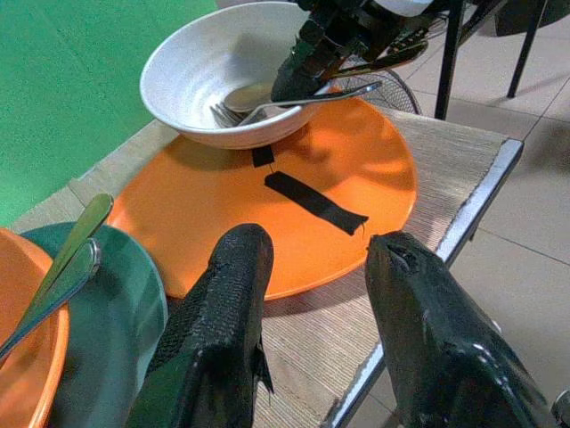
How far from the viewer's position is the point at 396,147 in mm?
254

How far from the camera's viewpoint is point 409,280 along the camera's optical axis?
7.2cm

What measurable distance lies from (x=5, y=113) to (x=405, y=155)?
0.319 m

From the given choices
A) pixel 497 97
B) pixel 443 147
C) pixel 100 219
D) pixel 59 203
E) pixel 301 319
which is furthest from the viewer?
pixel 497 97

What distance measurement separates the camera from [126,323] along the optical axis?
20.3cm

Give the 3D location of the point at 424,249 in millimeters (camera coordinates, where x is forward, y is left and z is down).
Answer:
(81, -30, 7)

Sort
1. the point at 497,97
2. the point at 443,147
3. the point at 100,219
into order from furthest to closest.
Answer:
1. the point at 497,97
2. the point at 443,147
3. the point at 100,219

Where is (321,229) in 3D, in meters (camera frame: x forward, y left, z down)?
(0.231, -0.020, 0.009)

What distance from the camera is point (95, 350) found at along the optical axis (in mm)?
204

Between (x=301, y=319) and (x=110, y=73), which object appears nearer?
(x=301, y=319)

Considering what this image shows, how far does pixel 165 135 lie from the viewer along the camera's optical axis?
36.3 centimetres

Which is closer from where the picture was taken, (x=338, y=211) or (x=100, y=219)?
(x=100, y=219)

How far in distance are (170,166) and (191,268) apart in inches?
4.47

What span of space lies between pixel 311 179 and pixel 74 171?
0.241 metres

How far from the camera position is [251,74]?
1.057 feet

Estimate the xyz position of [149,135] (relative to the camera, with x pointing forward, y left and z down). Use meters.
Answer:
(0.369, 0.143, -0.081)

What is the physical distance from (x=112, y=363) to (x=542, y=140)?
123.5cm

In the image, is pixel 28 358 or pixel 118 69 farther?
pixel 118 69

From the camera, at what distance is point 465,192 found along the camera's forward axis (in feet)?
0.762

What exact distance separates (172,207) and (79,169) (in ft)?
0.468

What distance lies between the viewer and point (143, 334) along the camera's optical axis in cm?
19.5

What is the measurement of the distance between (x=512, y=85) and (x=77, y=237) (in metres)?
1.411

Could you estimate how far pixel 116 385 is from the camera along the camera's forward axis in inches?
7.44
